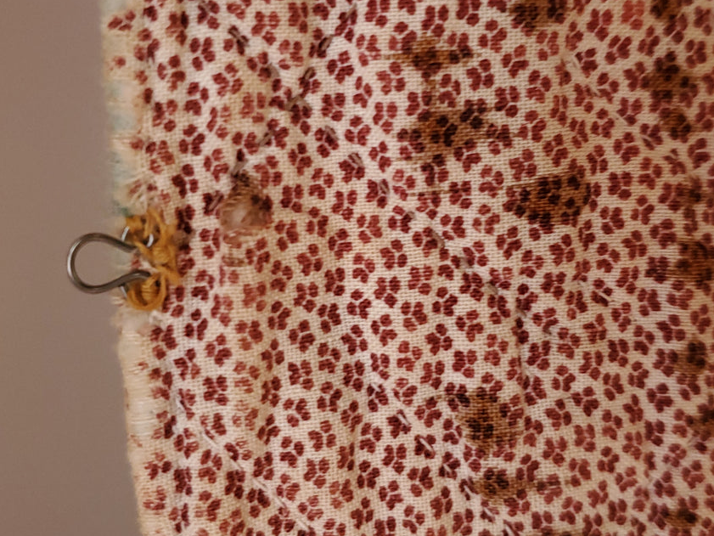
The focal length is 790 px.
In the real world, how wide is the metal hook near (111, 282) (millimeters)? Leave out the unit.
7

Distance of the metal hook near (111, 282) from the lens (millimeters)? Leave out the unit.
96

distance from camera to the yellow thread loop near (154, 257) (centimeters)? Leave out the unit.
10

